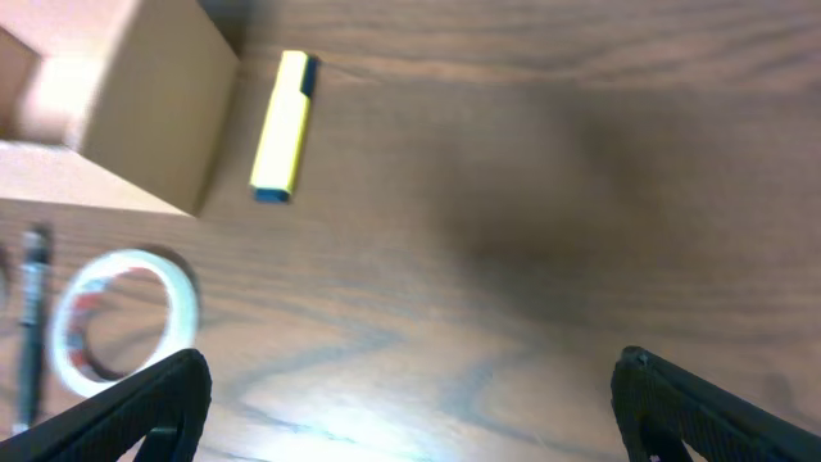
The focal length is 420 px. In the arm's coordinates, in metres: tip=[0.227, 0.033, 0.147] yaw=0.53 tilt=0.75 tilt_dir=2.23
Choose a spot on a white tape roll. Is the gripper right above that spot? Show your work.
White tape roll: pixel (126, 261)
Where the gripper would land: (439, 372)
Error right in the picture ≈ -0.212 m
Error up in the picture ≈ 0.069 m
Picture right, in the arm's axes = (cos(yaw), sin(yaw)) = (cos(0.53), sin(0.53)) = (0.863, 0.506)
Picture up, in the arm's axes = (-sin(yaw), cos(yaw)) = (-0.506, 0.863)
Move = error right × picture right + error up × picture up = -0.212 × (0.863, 0.506) + 0.069 × (-0.506, 0.863) = (-0.218, -0.048) m
Goal = tip + move = (0.227, 0.033) + (-0.218, -0.048) = (0.009, -0.015) m
Length of the move = √((-0.218)² + (-0.048)²) = 0.223 m
Lined up (within 0.02 m)? 0.223 ≥ 0.02, so no
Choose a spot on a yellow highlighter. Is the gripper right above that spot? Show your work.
Yellow highlighter: pixel (284, 128)
Where the gripper would land: (439, 372)
Error right in the picture ≈ -0.106 m
Error up in the picture ≈ 0.161 m
Picture right, in the arm's axes = (cos(yaw), sin(yaw)) = (cos(0.53), sin(0.53)) = (0.863, 0.506)
Picture up, in the arm's axes = (-sin(yaw), cos(yaw)) = (-0.506, 0.863)
Move = error right × picture right + error up × picture up = -0.106 × (0.863, 0.506) + 0.161 × (-0.506, 0.863) = (-0.173, 0.085) m
Goal = tip + move = (0.227, 0.033) + (-0.173, 0.085) = (0.054, 0.118) m
Length of the move = √((-0.173)² + 0.085²) = 0.193 m
Lined up (within 0.02 m)? 0.193 ≥ 0.02, so no
